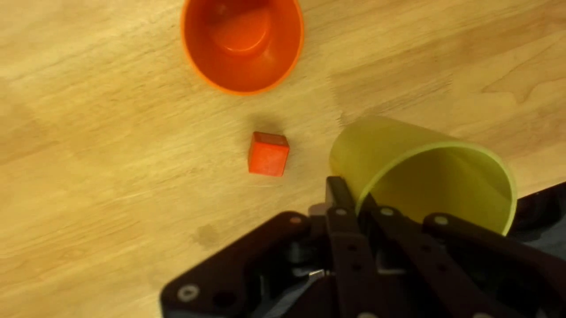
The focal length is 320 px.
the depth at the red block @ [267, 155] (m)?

Its depth is about 0.334 m.

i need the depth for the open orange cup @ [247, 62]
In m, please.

The open orange cup @ [247, 62] sits about 0.284 m away.

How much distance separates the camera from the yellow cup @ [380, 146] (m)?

Close to 0.154 m.

